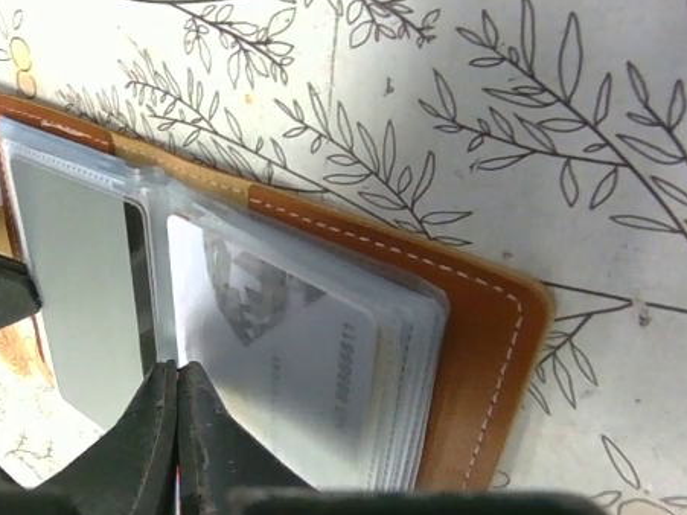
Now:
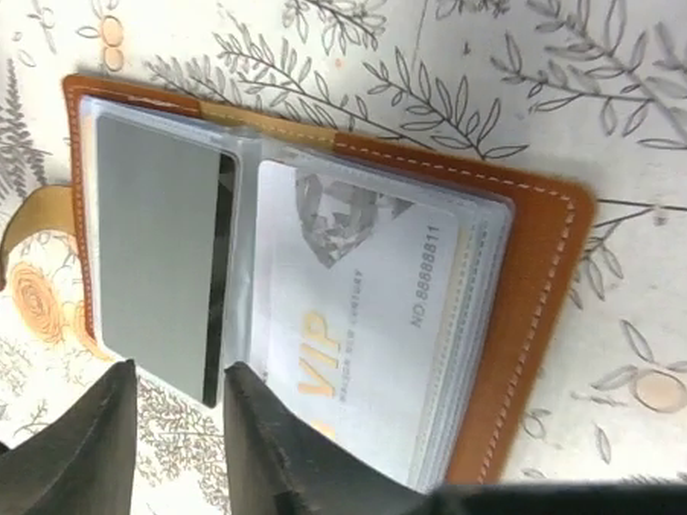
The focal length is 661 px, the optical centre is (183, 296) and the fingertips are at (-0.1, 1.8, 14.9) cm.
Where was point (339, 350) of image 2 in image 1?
[265, 438]
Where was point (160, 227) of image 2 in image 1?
[85, 271]
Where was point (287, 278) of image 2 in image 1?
[206, 348]
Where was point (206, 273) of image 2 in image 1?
[132, 329]
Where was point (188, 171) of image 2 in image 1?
[100, 214]
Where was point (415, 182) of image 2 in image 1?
[332, 260]
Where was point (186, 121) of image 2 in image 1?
[94, 159]
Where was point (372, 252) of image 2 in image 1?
[287, 339]
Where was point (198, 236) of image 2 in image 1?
[121, 283]
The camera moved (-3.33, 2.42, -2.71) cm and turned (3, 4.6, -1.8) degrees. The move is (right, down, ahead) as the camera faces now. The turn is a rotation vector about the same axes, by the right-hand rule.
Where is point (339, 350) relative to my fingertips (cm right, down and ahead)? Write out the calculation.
Match in image 1: (265, 438)
Lens distortion: small
Corrected for the turn = (265, 438) rotated by (-3, -4.6, 1.8) degrees = (207, 475)
Disparity in x = 207 − 339 = -132 px
Pixels from centre = 207 − 183 = 24 px
Depth = (focal length × move right − pixels from centre × move ahead) / disparity = (661 × (-3.33) − 24 × (-2.71)) / (-132) = (-2201.13 − (-65.04)) / (-132) = -2136.09 / (-132) = 16.2 cm
Right of the camera = (x − centre x) × depth / focal length = (339 − 183) × 16.2 / 661 = 3.8 cm
Down from the camera = (y − centre y) × depth / focal length = (350 − 296) × 16.2 / 661 = 1.3 cm
From the fingertips = (right, down, depth) − fingertips = (3.8, 1.3, 16.2) − (-0.1, 1.8, 14.9) = (3.9, -0.5, 1.3) cm
Between the fingers? maybe
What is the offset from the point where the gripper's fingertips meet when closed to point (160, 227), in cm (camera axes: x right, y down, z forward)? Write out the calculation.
Match in image 1: (85, 271)
Lens distortion: small
Corrected for the turn = (85, 271) rotated by (-3, -4.6, 1.8) degrees = (30, 302)
Disparity in x = 30 − 160 = -130 px
Pixels from centre = 30 − 183 = -153 px
Depth = (focal length × move right − pixels from centre × move ahead) / disparity = (661 × (-3.33) − (-153) × (-2.71)) / (-130) = (-2201.13 − 414.63) / (-130) = -2615.76 / (-130) = 20.1 cm
Right of the camera = (x − centre x) × depth / focal length = (160 − 183) × 20.1 / 661 = -0.7 cm
Down from the camera = (y − centre y) × depth / focal length = (227 − 296) × 20.1 / 661 = -2.1 cm
From the fingertips = (right, down, depth) − fingertips = (-0.7, -2.1, 20.1) − (-0.1, 1.8, 14.9) = (-0.6, -3.9, 5.2) cm
Between the fingers? no
